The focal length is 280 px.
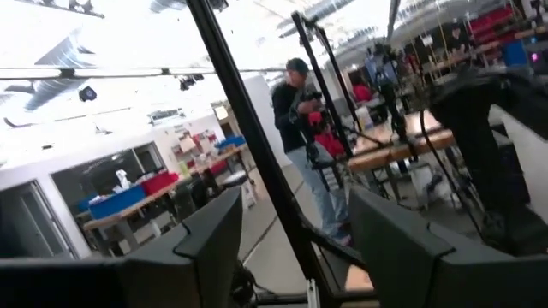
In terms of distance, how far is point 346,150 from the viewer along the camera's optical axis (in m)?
1.94

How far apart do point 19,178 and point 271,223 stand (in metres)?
3.63

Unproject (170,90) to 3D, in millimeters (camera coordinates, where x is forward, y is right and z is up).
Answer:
(5022, -1835, 1130)

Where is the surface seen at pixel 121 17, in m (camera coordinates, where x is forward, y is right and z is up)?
(2.605, -1.427, 1.277)

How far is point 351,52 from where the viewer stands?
487.3 centimetres

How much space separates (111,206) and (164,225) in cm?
82.1

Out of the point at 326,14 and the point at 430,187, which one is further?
the point at 326,14

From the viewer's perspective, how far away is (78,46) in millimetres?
2594

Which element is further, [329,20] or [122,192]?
[329,20]

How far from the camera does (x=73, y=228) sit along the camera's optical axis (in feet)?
13.66

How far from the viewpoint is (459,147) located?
46.6cm

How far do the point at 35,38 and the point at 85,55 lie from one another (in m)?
0.40

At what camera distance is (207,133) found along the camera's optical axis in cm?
524.9

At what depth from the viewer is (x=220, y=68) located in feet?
1.87

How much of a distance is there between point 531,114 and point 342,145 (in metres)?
1.60

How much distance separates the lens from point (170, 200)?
12.785ft
